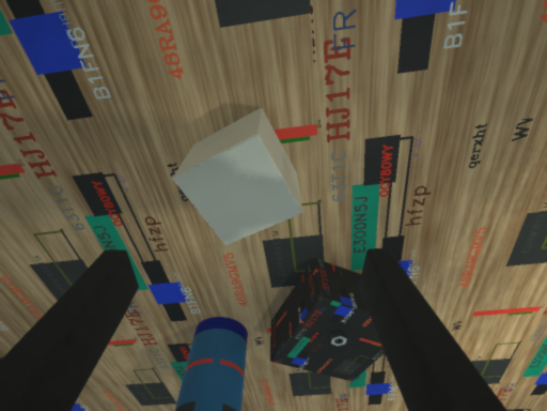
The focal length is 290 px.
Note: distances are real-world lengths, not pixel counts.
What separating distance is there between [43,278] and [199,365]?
0.593ft

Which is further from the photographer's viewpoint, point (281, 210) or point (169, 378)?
point (169, 378)

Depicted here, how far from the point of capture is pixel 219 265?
28.2 cm

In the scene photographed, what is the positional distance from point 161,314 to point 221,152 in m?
0.241

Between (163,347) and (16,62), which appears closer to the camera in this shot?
(16,62)

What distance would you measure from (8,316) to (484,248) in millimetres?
506

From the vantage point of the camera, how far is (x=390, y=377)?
1.285 ft

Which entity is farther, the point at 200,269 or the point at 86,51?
the point at 200,269

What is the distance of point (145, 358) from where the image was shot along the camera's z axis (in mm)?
368

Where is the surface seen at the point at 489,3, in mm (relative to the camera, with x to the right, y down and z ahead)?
(127, -118, 169)

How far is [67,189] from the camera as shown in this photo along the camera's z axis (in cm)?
23.7

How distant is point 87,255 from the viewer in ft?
0.901

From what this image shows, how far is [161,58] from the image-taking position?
18.5 centimetres

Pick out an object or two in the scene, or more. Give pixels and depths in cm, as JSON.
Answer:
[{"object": "box", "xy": [321, 315], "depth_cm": 24.7}, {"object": "nut", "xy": [338, 337], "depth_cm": 25.3}, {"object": "block", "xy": [240, 179], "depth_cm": 16.7}]

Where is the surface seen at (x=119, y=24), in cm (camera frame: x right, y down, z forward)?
(-9.4, -11.0, 17.5)

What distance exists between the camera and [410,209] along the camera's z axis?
0.246 metres

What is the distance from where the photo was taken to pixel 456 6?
17.0 centimetres

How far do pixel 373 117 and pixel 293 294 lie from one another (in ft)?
0.600
